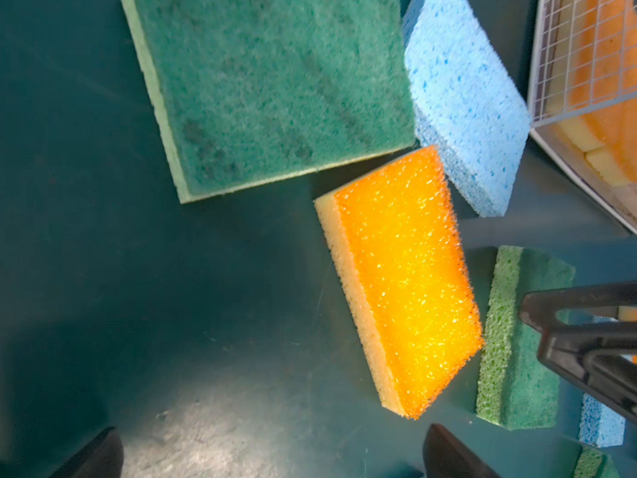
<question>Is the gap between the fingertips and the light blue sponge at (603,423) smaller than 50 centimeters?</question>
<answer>Yes</answer>
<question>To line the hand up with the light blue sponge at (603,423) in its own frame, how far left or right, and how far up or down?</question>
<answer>Right by 31.1 centimeters, down by 17.4 centimeters</answer>
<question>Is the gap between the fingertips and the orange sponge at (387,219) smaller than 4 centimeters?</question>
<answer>No</answer>
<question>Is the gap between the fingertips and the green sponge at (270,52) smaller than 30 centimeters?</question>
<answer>Yes</answer>
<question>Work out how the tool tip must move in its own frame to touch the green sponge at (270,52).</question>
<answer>Left by 0.1 centimeters, up by 9.9 centimeters, forward by 6.1 centimeters</answer>
